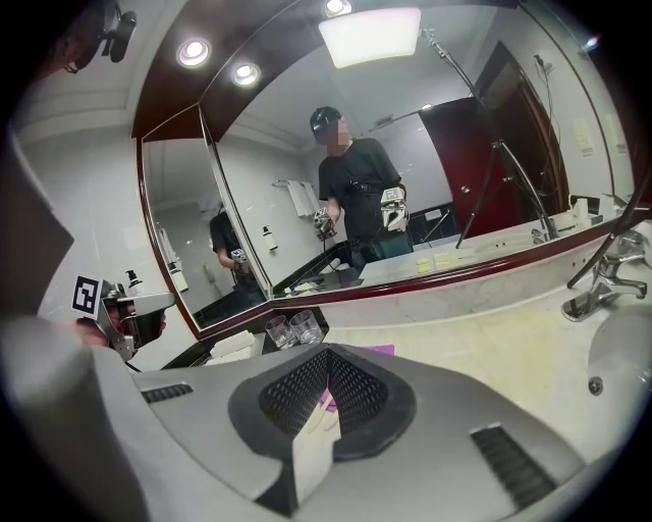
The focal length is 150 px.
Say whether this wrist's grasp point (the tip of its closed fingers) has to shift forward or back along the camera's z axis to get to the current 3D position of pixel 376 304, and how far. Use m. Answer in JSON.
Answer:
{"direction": "forward", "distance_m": 0.280}

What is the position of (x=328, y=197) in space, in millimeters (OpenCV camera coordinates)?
(5, -444, 975)

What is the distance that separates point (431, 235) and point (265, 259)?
7.668 feet

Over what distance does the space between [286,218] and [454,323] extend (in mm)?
1264

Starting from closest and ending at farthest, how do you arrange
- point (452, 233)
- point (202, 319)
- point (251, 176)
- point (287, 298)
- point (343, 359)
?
1. point (343, 359)
2. point (287, 298)
3. point (251, 176)
4. point (202, 319)
5. point (452, 233)

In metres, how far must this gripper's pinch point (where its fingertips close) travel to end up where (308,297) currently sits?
0.384

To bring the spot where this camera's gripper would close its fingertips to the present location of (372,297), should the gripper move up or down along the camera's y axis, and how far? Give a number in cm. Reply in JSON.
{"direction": "down", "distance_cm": 3.2}

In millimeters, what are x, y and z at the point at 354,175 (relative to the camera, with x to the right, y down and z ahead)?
(156, -525, 836)

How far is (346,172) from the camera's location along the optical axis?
0.841m

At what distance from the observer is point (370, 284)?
1.271 feet

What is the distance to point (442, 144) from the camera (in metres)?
1.021

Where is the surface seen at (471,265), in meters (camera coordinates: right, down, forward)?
(0.309, 0.004, 0.260)

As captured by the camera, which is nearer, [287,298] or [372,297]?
[372,297]

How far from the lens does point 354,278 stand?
853 mm

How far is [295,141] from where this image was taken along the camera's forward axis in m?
1.429

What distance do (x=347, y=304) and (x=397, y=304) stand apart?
136 mm

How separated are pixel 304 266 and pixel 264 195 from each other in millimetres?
663

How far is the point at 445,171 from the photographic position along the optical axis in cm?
111.0

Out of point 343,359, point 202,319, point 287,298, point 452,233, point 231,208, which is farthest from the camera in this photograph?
point 452,233

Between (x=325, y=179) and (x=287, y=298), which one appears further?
(x=325, y=179)

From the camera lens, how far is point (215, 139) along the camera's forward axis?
72.1cm

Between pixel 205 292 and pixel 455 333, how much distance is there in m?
2.036

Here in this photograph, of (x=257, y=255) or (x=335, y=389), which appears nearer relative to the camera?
(x=335, y=389)

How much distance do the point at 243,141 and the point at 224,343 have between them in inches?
56.03

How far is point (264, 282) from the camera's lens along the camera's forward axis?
920mm

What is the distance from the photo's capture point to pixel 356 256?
1066mm

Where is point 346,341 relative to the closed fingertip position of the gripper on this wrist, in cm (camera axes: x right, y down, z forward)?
(6.1, 16.6, 30.1)
